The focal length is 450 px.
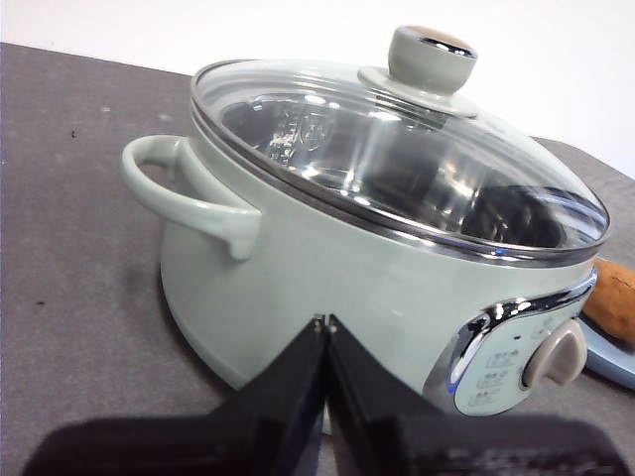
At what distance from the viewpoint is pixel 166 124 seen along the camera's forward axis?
52.5 centimetres

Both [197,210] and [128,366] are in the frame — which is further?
[128,366]

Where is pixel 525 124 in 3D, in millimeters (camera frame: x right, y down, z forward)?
(450, -257, 1019)

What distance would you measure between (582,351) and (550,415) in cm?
10.4

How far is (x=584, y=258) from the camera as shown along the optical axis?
0.211 meters

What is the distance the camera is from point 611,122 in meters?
1.075

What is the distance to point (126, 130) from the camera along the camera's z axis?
19.03 inches

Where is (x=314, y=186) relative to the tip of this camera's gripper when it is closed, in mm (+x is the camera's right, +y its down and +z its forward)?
(-4, -47, 40)

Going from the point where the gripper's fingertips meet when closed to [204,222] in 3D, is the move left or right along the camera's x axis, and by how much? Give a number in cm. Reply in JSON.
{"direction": "left", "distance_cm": 4.8}

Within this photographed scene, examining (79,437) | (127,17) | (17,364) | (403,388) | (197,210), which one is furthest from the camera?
(127,17)

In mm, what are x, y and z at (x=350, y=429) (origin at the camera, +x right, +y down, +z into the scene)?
(5, 36, 86)

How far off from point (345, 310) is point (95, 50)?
2.175 ft

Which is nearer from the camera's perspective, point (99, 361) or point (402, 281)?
point (402, 281)

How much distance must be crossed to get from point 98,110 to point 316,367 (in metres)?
0.505

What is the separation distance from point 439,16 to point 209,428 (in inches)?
35.12

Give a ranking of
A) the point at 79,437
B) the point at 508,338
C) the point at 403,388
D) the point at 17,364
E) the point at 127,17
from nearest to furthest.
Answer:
the point at 79,437, the point at 403,388, the point at 508,338, the point at 17,364, the point at 127,17

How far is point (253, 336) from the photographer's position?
0.689ft

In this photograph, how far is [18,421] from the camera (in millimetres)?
207

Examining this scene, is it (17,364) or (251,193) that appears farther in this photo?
(17,364)

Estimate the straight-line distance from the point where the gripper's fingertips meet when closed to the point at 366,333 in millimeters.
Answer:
63

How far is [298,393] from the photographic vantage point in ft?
0.286

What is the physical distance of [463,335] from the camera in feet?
0.638

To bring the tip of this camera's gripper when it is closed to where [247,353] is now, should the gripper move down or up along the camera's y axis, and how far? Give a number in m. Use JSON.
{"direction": "down", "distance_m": 0.028}

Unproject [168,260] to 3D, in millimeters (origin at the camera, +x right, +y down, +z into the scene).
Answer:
(-89, 12, 256)

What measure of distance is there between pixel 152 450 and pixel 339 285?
0.441ft

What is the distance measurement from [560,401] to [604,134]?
990mm

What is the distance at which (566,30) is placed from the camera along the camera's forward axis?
902 millimetres
